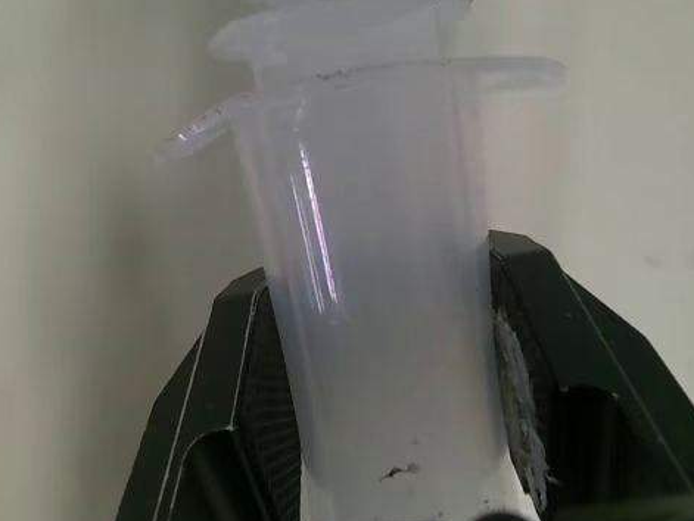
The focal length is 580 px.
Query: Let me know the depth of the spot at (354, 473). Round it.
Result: 0.08 m
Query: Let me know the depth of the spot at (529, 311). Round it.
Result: 0.07 m
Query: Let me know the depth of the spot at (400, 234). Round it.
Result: 0.08 m
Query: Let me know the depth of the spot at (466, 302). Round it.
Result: 0.08 m
